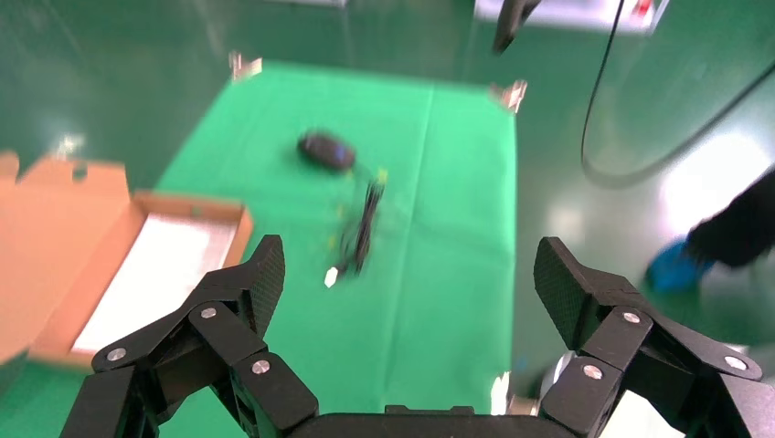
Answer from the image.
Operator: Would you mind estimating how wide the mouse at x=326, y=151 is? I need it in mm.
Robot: About 56 mm across.
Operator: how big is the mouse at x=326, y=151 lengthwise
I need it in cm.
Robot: Looks like 10.2 cm.
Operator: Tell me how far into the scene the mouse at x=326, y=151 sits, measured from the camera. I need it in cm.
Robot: Roughly 66.3 cm from the viewpoint.
